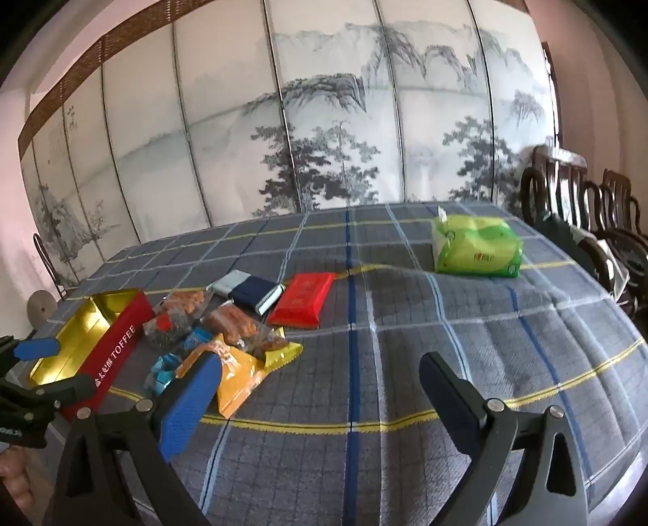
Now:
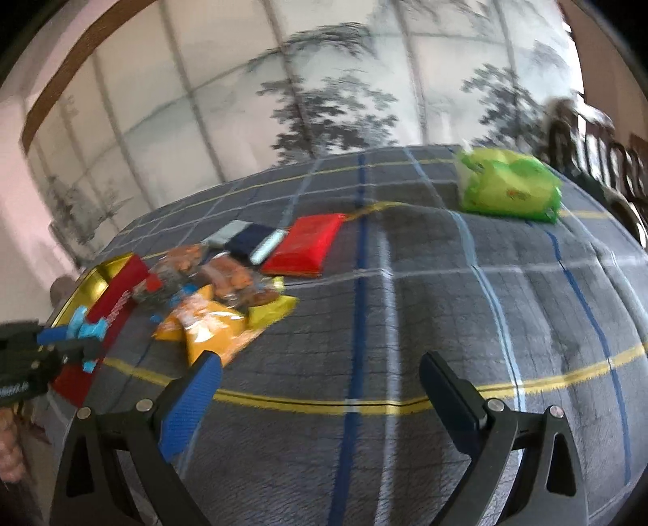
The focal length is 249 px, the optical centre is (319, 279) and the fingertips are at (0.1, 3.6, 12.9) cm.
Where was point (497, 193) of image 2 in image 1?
[466, 257]
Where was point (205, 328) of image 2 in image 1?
[227, 369]
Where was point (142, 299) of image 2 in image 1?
[153, 337]
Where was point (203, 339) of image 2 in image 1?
[227, 378]
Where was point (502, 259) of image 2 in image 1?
[466, 313]
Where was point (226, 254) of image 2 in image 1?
[231, 303]
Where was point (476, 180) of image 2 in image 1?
[449, 246]
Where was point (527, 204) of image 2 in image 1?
[492, 264]
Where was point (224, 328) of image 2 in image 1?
[242, 369]
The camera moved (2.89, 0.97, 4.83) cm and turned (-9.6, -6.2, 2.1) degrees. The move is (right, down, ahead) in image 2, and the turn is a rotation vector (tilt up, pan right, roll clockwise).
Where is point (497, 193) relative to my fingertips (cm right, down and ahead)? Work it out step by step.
Match in image 1: (466, 257)
Lens distortion: too large to triangulate
Estimated depth ~ 20.5 cm
Right of the camera ~ 19.1 cm
Down from the camera ~ -9.2 cm
Offset = (right, down, depth) - fingertips = (19.1, -9.2, 20.5) - (0.1, 3.6, 12.9) = (19.0, -12.8, 7.6) cm
If I closed now, would that point be between the fingertips? no
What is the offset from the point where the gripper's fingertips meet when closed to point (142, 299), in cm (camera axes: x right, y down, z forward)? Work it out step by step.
Match in image 1: (153, 337)
Lens distortion: too large to triangulate
Estimated depth ~ 23.1 cm
Right of the camera ~ -20.2 cm
Down from the camera ~ 2.3 cm
Offset = (right, down, depth) - fingertips = (-20.2, 2.3, 23.1) - (0.1, 3.6, 12.9) = (-20.3, -1.3, 10.2) cm
If I closed now, would that point be between the fingertips? no
